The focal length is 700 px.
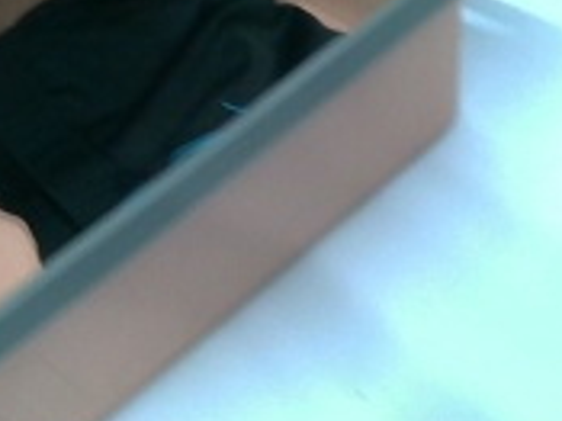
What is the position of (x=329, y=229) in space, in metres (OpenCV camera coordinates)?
(0.019, 0.007, 0.281)

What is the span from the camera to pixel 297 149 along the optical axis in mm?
229

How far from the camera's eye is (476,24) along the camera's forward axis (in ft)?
1.093

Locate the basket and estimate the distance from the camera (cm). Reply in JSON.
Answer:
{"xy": [245, 165], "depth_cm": 20.9}

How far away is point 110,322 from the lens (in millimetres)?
217

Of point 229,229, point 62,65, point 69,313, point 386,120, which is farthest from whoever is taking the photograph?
point 62,65

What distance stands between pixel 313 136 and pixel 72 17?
0.151 meters

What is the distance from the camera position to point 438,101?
0.278m

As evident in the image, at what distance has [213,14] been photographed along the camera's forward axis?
325mm

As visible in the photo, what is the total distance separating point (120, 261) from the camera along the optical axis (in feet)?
0.646

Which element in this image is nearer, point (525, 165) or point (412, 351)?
point (412, 351)

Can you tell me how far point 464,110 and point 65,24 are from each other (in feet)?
0.601

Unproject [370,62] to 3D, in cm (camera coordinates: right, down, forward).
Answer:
(2.8, -4.7, 22.4)

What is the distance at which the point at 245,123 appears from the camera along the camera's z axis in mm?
202

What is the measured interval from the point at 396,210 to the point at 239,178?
8.7 cm

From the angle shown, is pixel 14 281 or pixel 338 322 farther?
pixel 14 281

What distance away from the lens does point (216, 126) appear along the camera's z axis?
279mm

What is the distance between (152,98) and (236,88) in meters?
0.038

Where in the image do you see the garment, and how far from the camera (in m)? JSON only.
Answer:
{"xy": [117, 85], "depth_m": 0.306}
